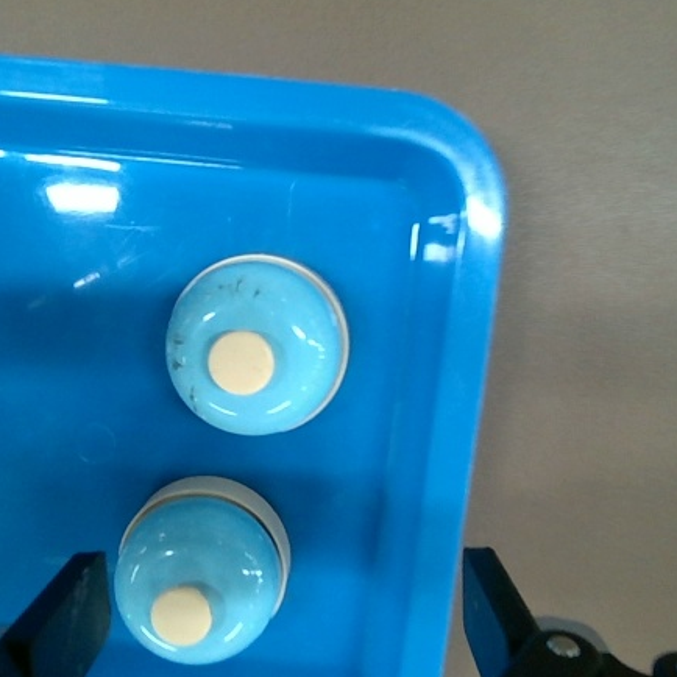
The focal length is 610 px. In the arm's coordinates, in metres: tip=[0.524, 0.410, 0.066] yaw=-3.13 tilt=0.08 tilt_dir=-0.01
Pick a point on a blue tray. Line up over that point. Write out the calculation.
Blue tray: at (25, 209)
Spot straight below the gripper: (308, 477)
Gap right in the picture ≈ -0.104 m
Gap up in the picture ≈ 0.102 m
Picture right, in the arm's axes = (cos(yaw), sin(yaw)) = (cos(-3.13), sin(-3.13)) = (-1.000, -0.012)
Picture up, in the arm's axes = (-sin(yaw), cos(yaw)) = (0.012, -1.000)
Move = gap right × picture right + gap up × picture up = -0.104 × (-1.000, -0.012) + 0.102 × (0.012, -1.000) = (0.105, -0.101) m
Goal = tip + move = (0.524, 0.410) + (0.105, -0.101) = (0.629, 0.309) m
Length of the move = √(0.105² + (-0.101)²) = 0.146 m
Lined up to begin with (within 0.02 m)? 0.146 ≥ 0.02, so no
